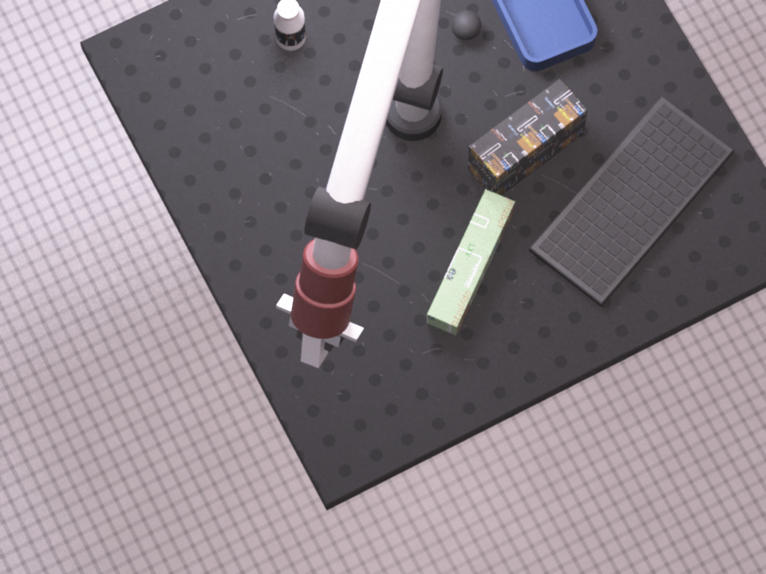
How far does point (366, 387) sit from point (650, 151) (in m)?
0.53

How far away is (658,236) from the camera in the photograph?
3936 millimetres

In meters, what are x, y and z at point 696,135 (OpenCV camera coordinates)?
(0.445, -0.215, 3.981)

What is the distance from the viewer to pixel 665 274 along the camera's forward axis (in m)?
3.93

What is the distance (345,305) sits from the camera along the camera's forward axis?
359.1 centimetres

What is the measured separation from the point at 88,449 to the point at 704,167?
1.22m

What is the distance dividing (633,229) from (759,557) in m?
0.84

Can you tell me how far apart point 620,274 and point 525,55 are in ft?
1.15

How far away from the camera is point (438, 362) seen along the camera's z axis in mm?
3893

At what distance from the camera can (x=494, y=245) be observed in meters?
3.91

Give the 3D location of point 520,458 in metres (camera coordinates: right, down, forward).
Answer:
(0.226, 0.280, 4.604)

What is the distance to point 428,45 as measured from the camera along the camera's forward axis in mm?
3786

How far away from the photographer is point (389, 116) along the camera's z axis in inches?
156.47

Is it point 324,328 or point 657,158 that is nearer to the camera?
point 324,328

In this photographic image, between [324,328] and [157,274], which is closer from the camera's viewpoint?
[324,328]

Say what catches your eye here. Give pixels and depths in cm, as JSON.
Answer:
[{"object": "box", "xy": [471, 262], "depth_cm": 389.9}, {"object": "bottle", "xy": [290, 25], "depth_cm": 397.3}]

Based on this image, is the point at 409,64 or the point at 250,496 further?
the point at 250,496

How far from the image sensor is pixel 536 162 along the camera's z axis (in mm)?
3954
